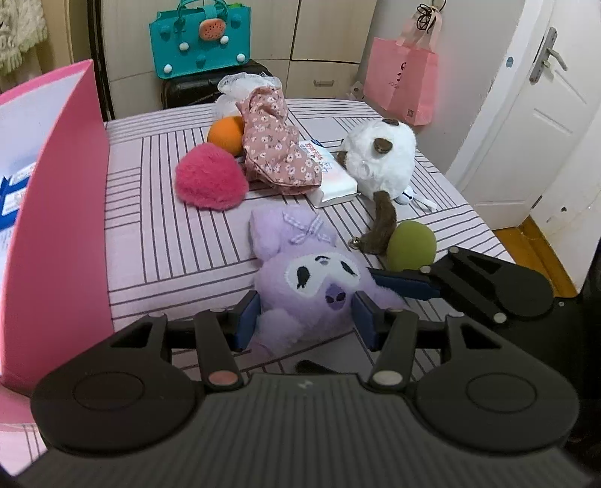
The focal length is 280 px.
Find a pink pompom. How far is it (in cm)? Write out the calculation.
Pixel: (209, 178)
Edges: (194, 205), (229, 153)
Size in pixels = √((229 − 194)² + (205 − 153)²) = 63 px
Real size ≈ 5.0 cm
Distance = focal length × real size / size in pixels = 280 × 5.0 / 63 = 22.2 cm
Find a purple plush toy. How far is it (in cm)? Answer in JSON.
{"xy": [307, 280], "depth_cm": 15.1}
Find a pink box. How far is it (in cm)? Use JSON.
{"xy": [65, 258], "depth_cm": 10.1}
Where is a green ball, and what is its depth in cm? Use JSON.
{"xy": [412, 244], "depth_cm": 19.5}
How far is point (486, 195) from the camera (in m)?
0.999
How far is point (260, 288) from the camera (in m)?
0.149
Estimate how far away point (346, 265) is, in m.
0.168
